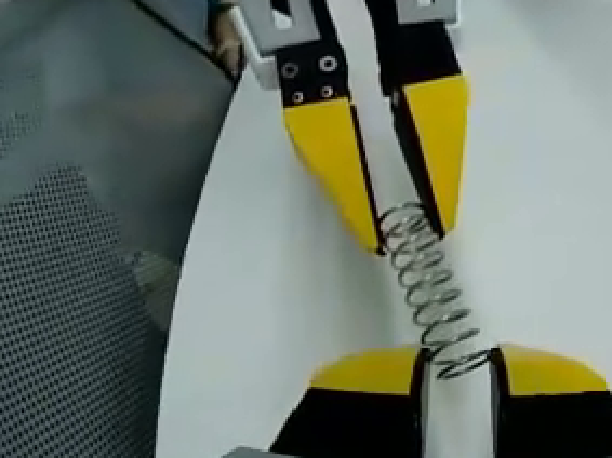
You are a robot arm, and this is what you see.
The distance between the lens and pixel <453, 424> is 0.169 m.
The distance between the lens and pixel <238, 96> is 0.380 m.
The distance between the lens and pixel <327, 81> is 0.134 m.
